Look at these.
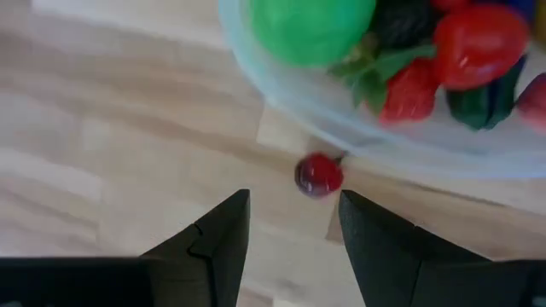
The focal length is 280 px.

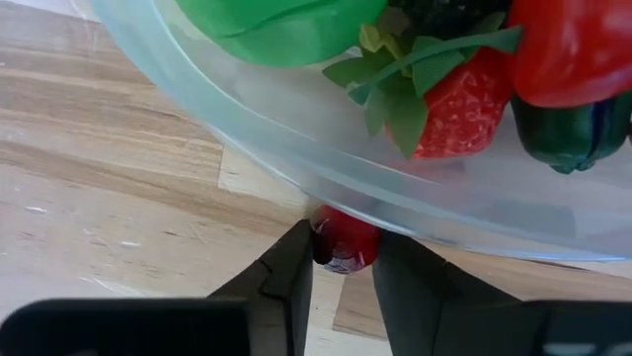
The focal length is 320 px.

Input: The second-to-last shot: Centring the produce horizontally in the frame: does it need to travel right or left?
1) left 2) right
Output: 1
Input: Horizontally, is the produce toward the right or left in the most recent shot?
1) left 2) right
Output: 2
